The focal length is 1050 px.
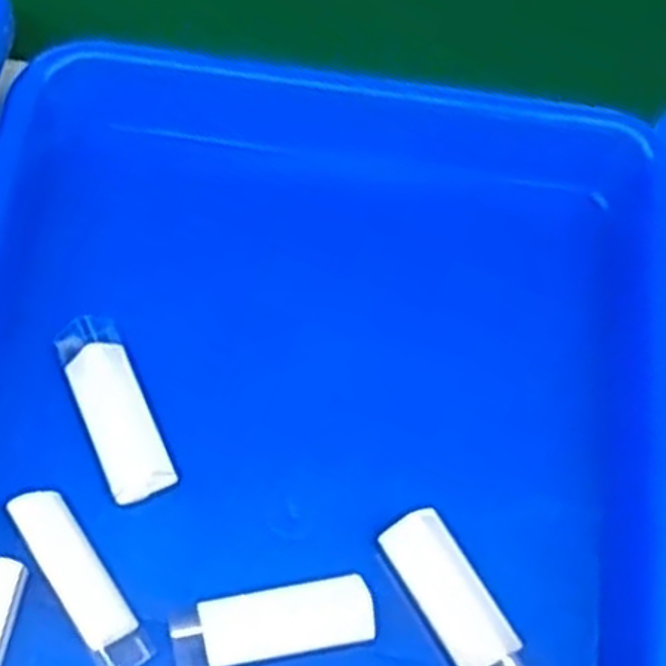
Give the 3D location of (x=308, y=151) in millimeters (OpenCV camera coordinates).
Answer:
(-11, -70, 432)

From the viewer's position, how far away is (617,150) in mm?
410

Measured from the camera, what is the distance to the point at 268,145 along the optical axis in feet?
1.410

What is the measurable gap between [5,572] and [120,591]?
1.49 inches

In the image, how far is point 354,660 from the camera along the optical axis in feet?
1.092

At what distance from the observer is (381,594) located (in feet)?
1.119

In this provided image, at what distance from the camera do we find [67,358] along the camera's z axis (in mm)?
365

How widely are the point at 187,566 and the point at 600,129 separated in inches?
8.63

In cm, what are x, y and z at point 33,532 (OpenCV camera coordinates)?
(-9.7, 6.4, 32.6)

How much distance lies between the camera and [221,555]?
1.134ft

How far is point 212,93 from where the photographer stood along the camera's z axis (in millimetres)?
422

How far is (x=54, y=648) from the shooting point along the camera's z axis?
12.61 inches

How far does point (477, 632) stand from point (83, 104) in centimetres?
24.0

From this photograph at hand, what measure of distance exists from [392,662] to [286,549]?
0.169 feet

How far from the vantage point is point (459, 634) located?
0.337 metres

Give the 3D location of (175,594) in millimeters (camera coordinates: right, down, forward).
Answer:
(-52, 86, 335)
